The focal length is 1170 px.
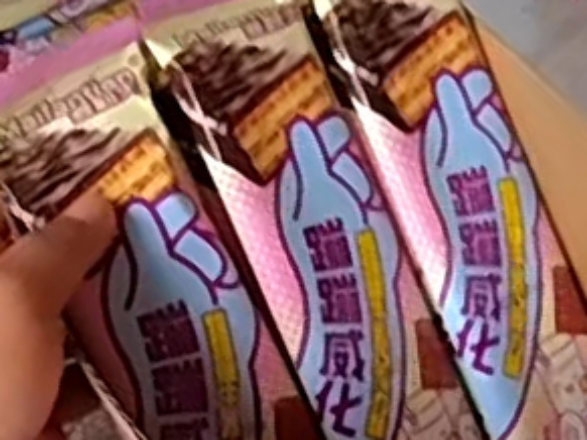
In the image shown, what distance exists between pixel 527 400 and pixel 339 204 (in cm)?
9.8

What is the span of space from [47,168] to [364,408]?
130mm

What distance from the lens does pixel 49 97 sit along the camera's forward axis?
1.231ft

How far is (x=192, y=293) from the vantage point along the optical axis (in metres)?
0.379

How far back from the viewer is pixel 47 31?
26.54 inches

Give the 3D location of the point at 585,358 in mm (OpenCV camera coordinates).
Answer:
(107, 51, 432)

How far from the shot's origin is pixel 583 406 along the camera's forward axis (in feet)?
1.402

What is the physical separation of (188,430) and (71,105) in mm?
111

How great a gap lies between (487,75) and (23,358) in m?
0.205

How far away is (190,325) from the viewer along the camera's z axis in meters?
0.377

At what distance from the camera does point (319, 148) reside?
403mm

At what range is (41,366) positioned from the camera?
1.048ft

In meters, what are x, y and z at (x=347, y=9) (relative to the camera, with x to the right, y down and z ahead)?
(0.019, -0.072, 0.411)

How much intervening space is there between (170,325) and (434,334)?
0.326 feet

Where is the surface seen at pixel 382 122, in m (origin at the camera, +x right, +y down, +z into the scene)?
(0.030, -0.034, 0.410)

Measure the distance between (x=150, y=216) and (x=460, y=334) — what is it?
0.385ft

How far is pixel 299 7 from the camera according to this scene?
1.346 ft

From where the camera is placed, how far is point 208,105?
1.259 feet
